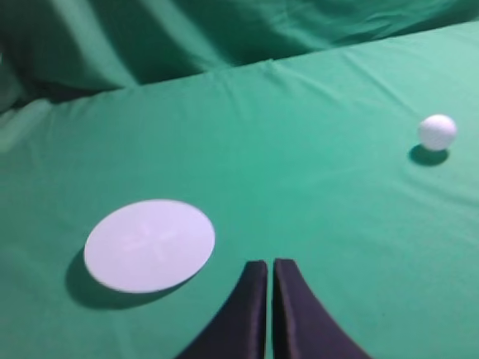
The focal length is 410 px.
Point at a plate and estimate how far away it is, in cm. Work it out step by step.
Position in the image: (150, 245)
Edge pixels: (84, 262), (214, 230)
Span in pixels = sqrt((214 - 84)^2 + (262 - 230)^2) = 134 px
Real span ≈ 12.0 cm
Distance = focal length * real span / span in pixels = 410 * 12.0 / 134 = 36.7 cm
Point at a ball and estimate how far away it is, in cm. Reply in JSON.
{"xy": [437, 132], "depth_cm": 45.2}
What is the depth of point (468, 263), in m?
0.345
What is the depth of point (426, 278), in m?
0.337
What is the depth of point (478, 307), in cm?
31.2
